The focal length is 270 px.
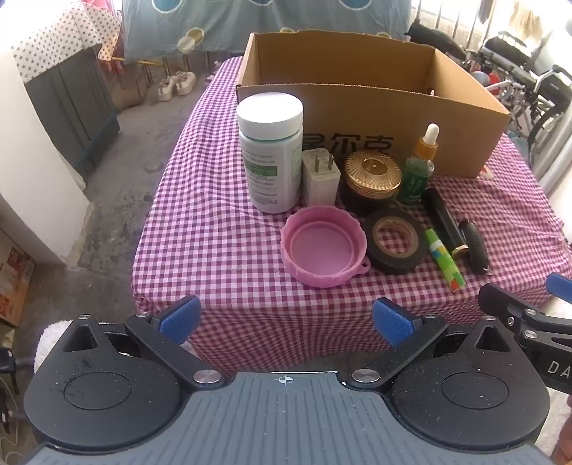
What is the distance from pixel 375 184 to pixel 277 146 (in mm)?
93

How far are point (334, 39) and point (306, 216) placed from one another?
29.3 cm

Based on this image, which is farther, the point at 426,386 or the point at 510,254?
the point at 510,254

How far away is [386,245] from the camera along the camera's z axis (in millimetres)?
235

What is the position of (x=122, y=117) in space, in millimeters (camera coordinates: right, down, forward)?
(-950, -681, 1228)

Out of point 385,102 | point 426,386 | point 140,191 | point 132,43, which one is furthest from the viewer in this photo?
point 132,43

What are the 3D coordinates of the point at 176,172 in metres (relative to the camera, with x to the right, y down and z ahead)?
(-0.132, -0.076, 0.297)

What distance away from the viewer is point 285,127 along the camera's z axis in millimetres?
180

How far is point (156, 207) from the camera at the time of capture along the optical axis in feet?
0.880

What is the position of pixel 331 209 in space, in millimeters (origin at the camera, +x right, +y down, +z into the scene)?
(39, -23, 234)

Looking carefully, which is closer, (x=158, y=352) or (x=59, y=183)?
(x=158, y=352)

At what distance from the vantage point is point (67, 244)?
2.325 feet

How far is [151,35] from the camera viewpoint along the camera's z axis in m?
1.108

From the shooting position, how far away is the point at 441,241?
0.224m

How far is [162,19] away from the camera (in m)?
1.042

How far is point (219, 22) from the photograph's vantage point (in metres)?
1.121

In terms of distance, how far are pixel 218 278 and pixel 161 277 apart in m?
0.056

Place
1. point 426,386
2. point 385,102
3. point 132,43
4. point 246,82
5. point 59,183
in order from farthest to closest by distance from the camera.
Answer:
1. point 132,43
2. point 59,183
3. point 246,82
4. point 385,102
5. point 426,386

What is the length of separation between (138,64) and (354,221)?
5.879 feet

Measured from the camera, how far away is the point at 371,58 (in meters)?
0.338

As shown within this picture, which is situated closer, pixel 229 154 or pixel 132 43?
pixel 229 154

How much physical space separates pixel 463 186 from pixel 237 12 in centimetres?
149.2

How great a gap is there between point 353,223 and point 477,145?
18.8 centimetres
